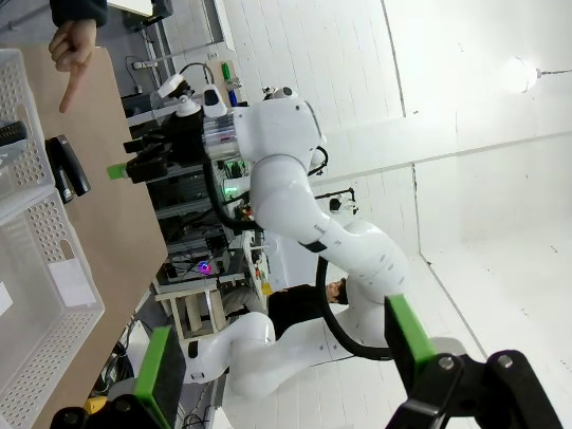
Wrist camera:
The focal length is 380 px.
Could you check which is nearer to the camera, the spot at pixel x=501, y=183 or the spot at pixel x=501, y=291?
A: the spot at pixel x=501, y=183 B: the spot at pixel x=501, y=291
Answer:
B: the spot at pixel x=501, y=291
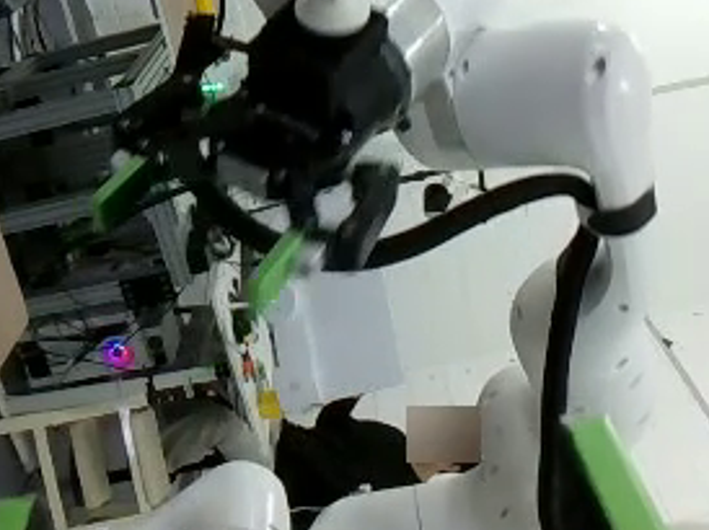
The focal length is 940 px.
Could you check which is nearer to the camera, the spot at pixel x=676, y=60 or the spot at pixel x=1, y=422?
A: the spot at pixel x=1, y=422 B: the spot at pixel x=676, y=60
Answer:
A: the spot at pixel x=1, y=422
